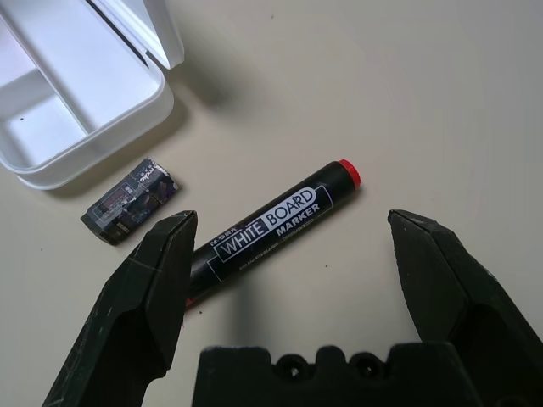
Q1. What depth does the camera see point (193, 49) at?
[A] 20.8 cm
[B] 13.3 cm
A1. A

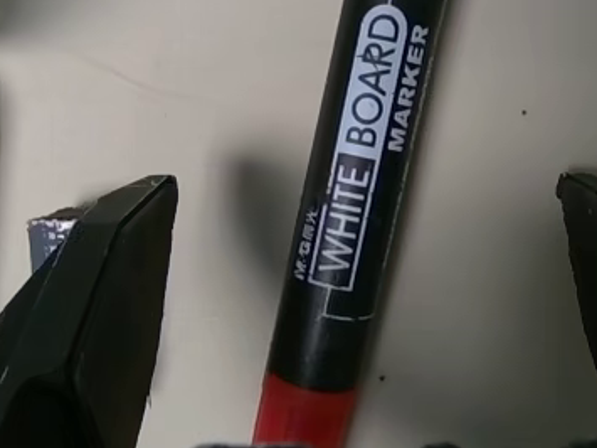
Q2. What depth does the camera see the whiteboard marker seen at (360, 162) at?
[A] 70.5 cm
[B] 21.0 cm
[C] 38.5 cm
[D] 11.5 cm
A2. D

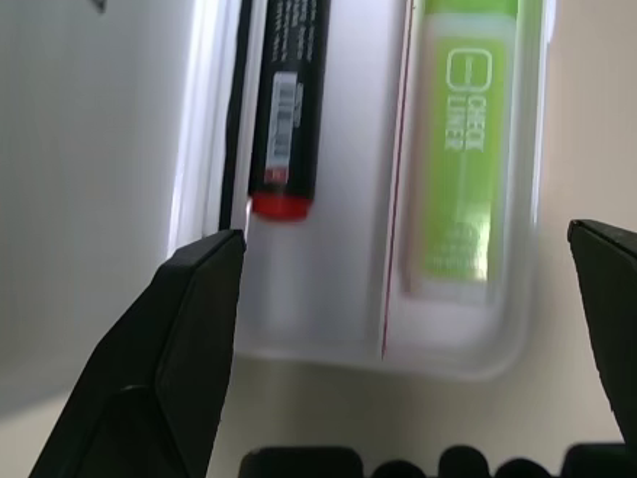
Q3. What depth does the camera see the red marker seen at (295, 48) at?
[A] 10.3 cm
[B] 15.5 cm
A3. B

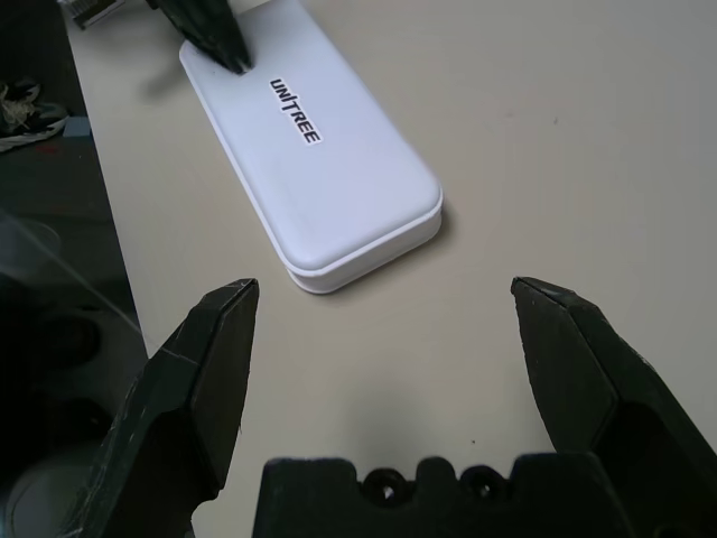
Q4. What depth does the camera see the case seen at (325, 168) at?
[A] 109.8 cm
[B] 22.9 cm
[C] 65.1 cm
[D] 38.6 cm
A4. B

